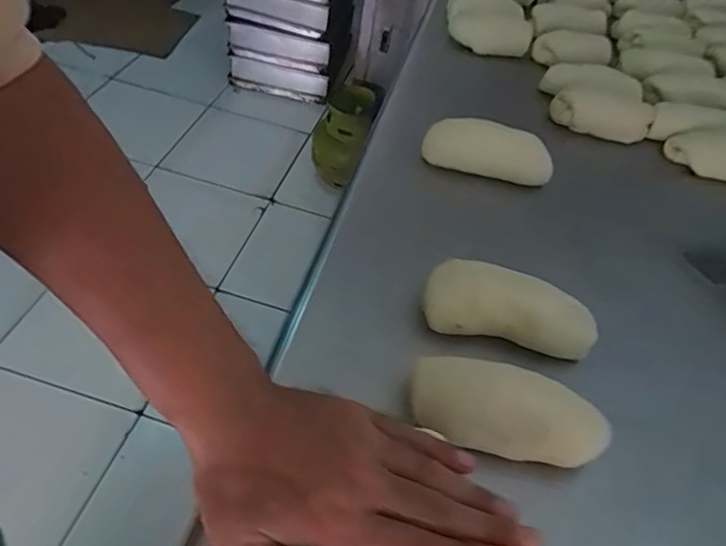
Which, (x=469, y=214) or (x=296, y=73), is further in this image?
(x=296, y=73)

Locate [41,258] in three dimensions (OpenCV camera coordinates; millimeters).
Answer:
(-163, -7, 289)

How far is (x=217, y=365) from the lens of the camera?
30.6 cm

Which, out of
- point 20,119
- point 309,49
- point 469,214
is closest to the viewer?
point 20,119

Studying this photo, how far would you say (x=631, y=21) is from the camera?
0.85 meters

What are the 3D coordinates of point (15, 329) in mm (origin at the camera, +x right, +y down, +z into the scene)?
(-871, 141, 1427)

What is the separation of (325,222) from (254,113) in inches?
30.06

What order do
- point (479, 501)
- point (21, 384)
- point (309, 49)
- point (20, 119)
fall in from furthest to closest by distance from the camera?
point (309, 49) → point (21, 384) → point (479, 501) → point (20, 119)

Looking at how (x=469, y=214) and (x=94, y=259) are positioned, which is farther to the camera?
(x=469, y=214)

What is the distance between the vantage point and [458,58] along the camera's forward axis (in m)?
0.82

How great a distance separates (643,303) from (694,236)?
12.2cm

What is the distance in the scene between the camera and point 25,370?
136.2 centimetres

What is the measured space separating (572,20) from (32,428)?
134.3 centimetres

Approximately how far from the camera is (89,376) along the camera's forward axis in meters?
1.37

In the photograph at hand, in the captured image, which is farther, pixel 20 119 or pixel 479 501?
pixel 479 501

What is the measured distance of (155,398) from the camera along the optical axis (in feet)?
0.97

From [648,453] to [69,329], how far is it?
1.38 metres

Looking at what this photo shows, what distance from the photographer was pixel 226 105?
2408mm

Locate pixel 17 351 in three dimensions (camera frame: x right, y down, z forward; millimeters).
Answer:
(-846, 191, 1394)

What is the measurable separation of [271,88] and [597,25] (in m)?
1.66

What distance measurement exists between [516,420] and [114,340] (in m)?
0.24

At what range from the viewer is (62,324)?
4.709 feet

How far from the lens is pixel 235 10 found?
2.16 metres
